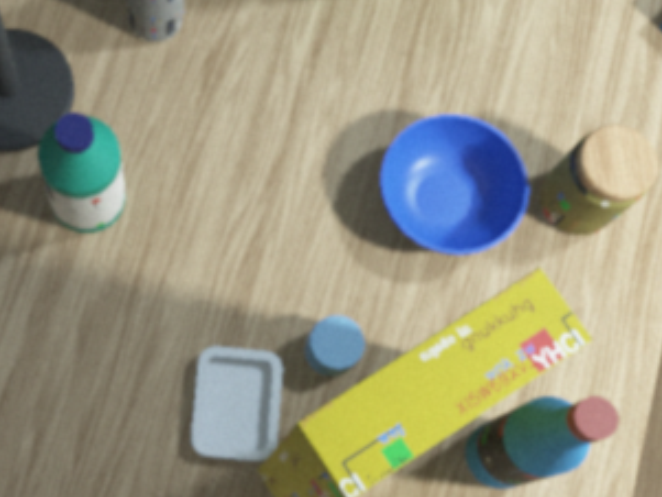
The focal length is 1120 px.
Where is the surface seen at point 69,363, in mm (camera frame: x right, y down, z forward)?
(-231, 102, 974)

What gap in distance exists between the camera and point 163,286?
1.006 metres

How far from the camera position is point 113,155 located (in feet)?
2.980

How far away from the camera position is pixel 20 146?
1012mm

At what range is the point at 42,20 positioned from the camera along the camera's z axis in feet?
3.490

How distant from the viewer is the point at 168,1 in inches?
39.42

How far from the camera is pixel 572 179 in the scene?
997 millimetres

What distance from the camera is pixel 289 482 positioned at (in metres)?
0.846

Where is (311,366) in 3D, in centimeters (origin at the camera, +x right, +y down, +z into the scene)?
(-1.9, 10.5, 100.3)

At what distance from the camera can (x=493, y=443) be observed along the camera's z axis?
91.9 centimetres

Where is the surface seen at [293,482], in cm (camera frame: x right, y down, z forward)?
(-2.8, 17.2, 82.7)

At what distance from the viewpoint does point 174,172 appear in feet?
3.408
